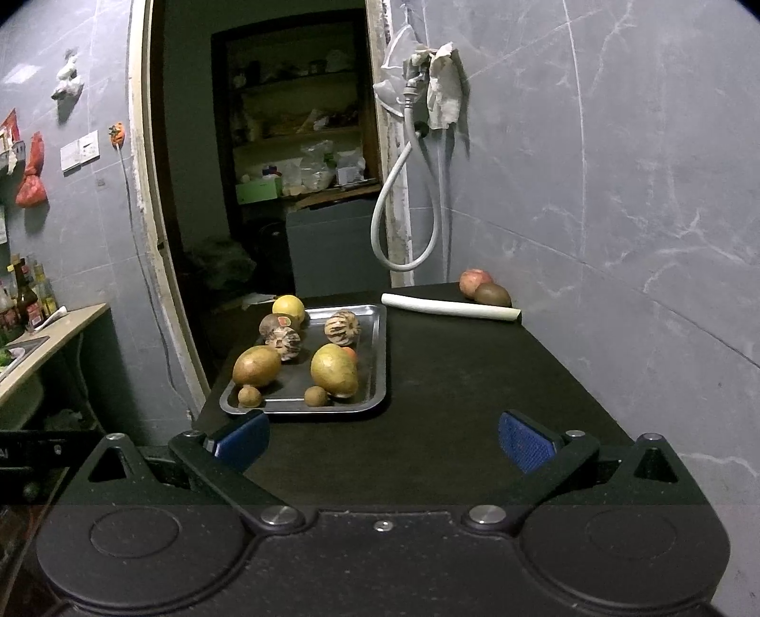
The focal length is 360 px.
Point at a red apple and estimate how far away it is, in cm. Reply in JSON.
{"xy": [475, 280], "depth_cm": 63.8}
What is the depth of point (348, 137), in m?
1.977
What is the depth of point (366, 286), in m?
1.421
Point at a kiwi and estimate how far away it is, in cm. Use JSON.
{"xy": [493, 294], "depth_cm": 58.2}
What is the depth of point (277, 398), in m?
0.423
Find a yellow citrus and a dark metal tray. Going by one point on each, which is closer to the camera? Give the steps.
Yellow citrus: at (288, 306), depth ≈ 58.7 cm
Dark metal tray: at (375, 346), depth ≈ 52.3 cm
Compare the depths: 52.3 < 58.7
Answer: dark metal tray
